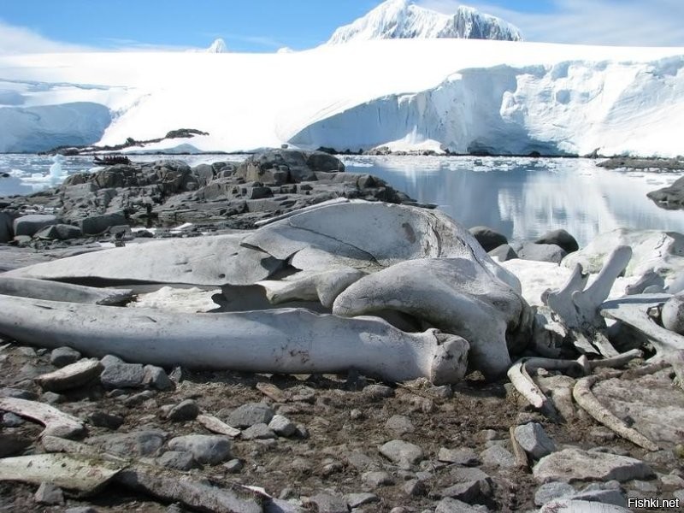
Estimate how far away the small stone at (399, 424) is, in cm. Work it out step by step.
Edge pixels: (385, 422), (415, 428)
Real size ≈ 10.2 cm
Size in pixels = sqrt((415 - 385)^2 + (428 - 422)^2) = 31 px
Focal length ≈ 670 px
Depth = focal length * real size / size in pixels = 670 * 10.2 / 31 = 220.5 cm
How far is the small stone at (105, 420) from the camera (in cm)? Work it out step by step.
Edge pixels: (87, 417), (123, 423)
Real size ≈ 11.6 cm
Size in pixels = sqrt((123 - 87)^2 + (423 - 417)^2) = 36 px
Depth = focal length * real size / size in pixels = 670 * 11.6 / 36 = 215.9 cm
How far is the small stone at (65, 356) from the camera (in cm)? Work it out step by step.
Edge pixels: (51, 364), (80, 353)
Real size ≈ 12.2 cm
Size in pixels = sqrt((80 - 51)^2 + (364 - 353)^2) = 31 px
Depth = focal length * real size / size in pixels = 670 * 12.2 / 31 = 263.7 cm
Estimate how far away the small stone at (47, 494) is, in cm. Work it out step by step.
Edge pixels: (33, 496), (63, 496)
Real size ≈ 7.2 cm
Size in pixels = 63 - 33 = 30 px
Depth = focal length * real size / size in pixels = 670 * 7.2 / 30 = 160.8 cm
